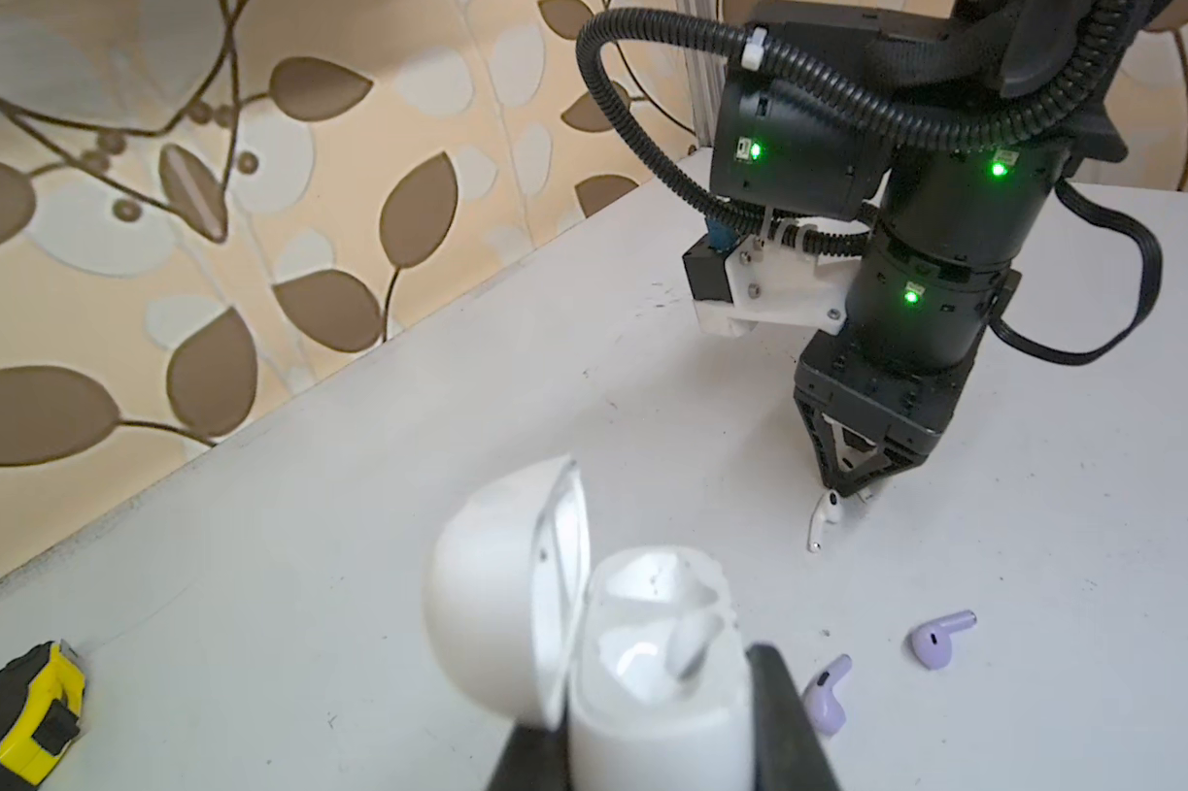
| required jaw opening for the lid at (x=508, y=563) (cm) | 1.9 |
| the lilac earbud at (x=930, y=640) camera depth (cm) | 27.8 |
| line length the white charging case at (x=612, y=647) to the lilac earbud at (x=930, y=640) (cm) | 25.6 |
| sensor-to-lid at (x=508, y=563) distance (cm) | 7.5 |
